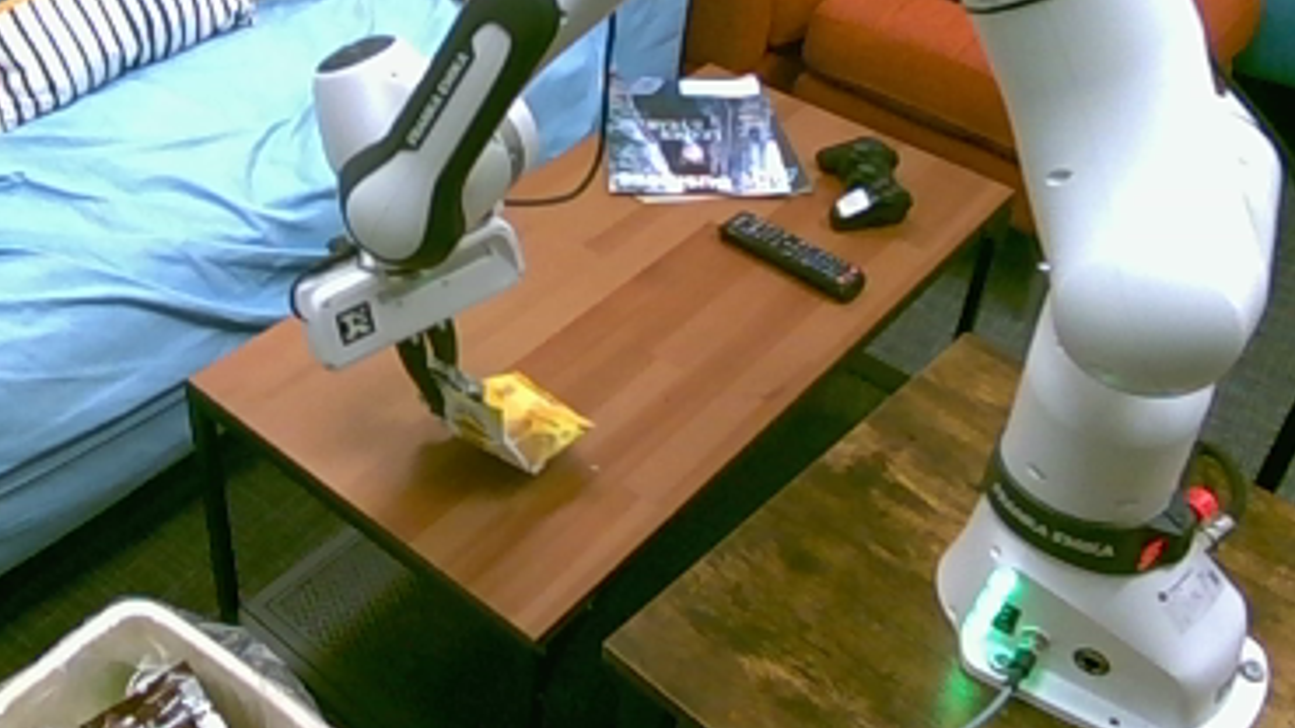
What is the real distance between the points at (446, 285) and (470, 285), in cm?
2.4
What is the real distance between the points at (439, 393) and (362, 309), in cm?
12.4
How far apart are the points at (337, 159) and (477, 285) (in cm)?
18.4
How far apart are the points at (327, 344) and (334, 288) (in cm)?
4.8
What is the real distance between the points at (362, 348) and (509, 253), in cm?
15.2
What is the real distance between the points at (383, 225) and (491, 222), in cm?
20.6
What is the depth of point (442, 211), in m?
0.968
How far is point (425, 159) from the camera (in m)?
0.956
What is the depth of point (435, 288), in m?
1.176
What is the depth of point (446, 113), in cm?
93.6
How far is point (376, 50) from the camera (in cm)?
106.7
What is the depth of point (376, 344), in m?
1.163
